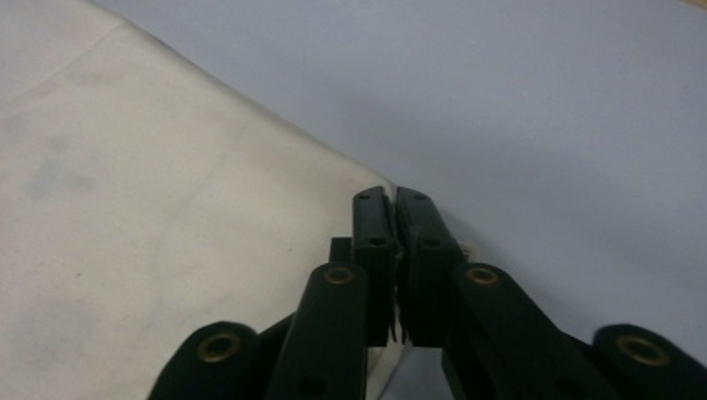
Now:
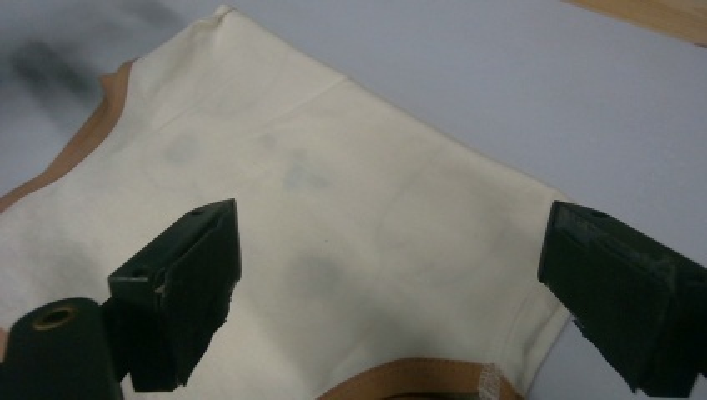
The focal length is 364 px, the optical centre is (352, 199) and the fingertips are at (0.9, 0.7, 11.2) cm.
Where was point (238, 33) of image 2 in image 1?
out of view
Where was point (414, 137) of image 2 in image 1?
[211, 111]
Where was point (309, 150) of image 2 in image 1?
[71, 137]
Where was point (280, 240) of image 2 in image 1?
[11, 280]
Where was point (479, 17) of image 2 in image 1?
out of view
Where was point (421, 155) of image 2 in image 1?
[223, 136]
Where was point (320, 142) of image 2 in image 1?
[89, 124]
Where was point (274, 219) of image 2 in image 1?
[6, 247]
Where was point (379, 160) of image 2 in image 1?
[167, 146]
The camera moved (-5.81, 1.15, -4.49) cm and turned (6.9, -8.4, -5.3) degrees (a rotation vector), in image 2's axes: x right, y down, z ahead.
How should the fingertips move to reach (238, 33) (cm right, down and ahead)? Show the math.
Match in image 1: out of view, so can't triangulate
Estimated depth ≈ 26.3 cm
Right of the camera = (x - centre x) × depth / focal length = (238 - 352) × 26.3 / 364 = -8.2 cm
Down from the camera = (y - centre y) × depth / focal length = (33 - 199) × 26.3 / 364 = -12.0 cm
Offset = (right, down, depth) - fingertips = (-8.2, -12.0, 26.3) - (0.9, 0.7, 11.2) = (-9.1, -12.7, 15.1) cm
Would closing now pinch that exact spot? no
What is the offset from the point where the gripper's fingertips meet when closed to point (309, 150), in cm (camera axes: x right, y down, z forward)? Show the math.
Match in image 1: (71, 137)
Lens distortion: small
Without the rotation = (71, 137) rotated by (-6.9, 8.4, 5.3) degrees = (156, 164)
Parallax in x = 156 - 309 = -153 px
Pixels from centre = 156 - 352 = -196 px
Depth = (focal length × move right - pixels from centre × move ahead) / parallax = (364 × (-5.81) - (-196) × (-4.49)) / (-153) = (-2114.84 - 880.04) / (-153) = -2994.88 / (-153) = 19.6 cm
Right of the camera = (x - centre x) × depth / focal length = (309 - 352) × 19.6 / 364 = -2.3 cm
Down from the camera = (y - centre y) × depth / focal length = (150 - 199) × 19.6 / 364 = -2.6 cm
Offset = (right, down, depth) - fingertips = (-2.3, -2.6, 19.6) - (0.9, 0.7, 11.2) = (-3.2, -3.3, 8.4) cm
Would closing now pinch that exact spot? no
